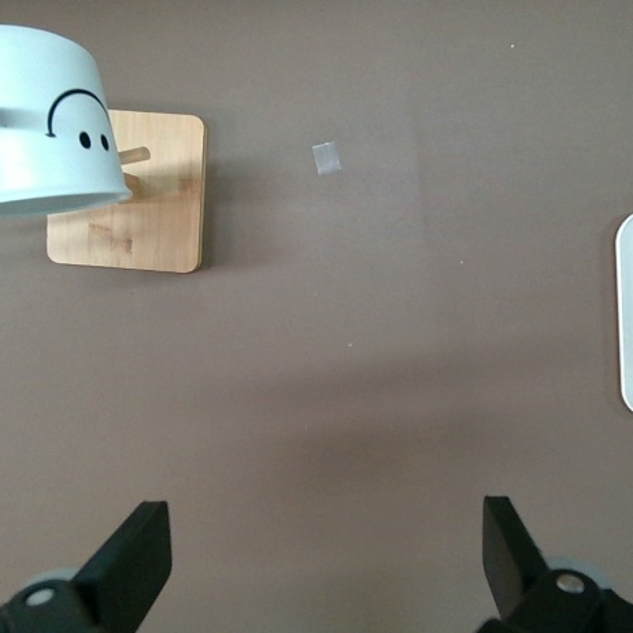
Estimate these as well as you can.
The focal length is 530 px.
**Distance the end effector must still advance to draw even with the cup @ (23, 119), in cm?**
The cup @ (23, 119): 11.8 centimetres.

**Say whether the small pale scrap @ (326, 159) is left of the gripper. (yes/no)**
yes

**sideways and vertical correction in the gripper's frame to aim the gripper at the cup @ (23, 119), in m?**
Move the gripper 0.164 metres left and 0.150 metres up.

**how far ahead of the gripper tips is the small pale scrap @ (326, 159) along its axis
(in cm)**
About 39.7 centimetres.

